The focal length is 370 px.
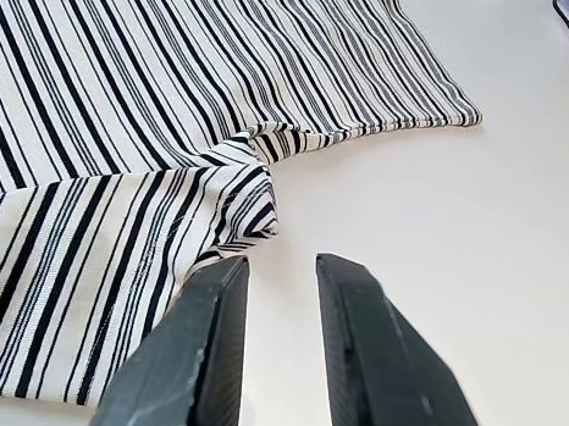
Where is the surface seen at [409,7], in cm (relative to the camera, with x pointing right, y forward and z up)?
(11.9, 36.6, 19.4)

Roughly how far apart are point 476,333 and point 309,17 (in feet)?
0.831

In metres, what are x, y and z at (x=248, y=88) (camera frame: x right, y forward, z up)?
(-0.022, 0.233, 0.076)

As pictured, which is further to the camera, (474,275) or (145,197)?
(474,275)

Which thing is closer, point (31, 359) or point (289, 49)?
point (31, 359)

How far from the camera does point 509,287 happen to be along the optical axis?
245 mm

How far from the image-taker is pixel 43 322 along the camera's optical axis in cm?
13.7

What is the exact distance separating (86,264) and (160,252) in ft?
0.096

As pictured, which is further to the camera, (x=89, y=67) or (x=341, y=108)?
(x=341, y=108)

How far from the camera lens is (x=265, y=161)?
0.215m

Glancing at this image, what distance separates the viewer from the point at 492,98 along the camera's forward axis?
13.80 inches

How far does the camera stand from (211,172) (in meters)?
0.180

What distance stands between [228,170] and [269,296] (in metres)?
0.064

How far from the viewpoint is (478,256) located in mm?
247

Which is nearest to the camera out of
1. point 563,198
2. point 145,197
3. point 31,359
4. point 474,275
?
point 31,359

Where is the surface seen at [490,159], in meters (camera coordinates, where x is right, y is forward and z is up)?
(0.168, 0.306, 0.044)

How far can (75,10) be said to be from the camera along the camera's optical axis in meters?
0.213

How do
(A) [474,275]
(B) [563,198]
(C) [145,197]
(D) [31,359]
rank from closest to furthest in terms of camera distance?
(D) [31,359], (C) [145,197], (A) [474,275], (B) [563,198]

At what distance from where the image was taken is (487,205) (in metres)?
0.276

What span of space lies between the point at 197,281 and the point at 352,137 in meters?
0.194

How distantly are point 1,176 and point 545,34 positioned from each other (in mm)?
586

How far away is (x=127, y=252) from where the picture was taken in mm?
161

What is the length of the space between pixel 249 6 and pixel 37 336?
0.247 m
